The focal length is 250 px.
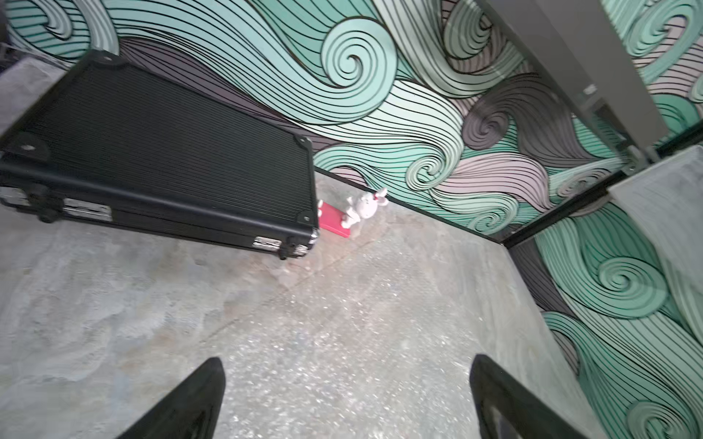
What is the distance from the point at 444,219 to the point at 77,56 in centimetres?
80.3

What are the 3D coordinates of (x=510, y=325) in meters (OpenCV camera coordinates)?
(0.384, 0.225, 0.576)

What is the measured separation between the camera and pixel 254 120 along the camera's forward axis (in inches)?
15.09

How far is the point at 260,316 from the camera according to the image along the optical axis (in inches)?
11.60

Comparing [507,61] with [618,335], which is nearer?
[507,61]

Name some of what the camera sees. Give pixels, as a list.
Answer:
- transparent bubble-wrap sheet (342, 342)

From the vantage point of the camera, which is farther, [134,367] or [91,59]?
[91,59]

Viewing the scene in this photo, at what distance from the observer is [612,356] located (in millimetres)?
610

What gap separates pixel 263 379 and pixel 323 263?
0.538ft

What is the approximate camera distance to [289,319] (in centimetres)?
31.0

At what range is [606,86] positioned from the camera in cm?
30.8

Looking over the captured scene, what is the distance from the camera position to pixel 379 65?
409mm

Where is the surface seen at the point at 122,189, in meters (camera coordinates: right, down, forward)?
(-0.213, -0.030, 0.233)

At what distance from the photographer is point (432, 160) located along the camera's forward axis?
1.876 ft

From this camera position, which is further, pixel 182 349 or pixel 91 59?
pixel 91 59

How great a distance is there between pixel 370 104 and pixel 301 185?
21.4 centimetres

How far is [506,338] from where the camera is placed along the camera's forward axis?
21.15 inches

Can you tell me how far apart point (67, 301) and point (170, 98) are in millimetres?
241
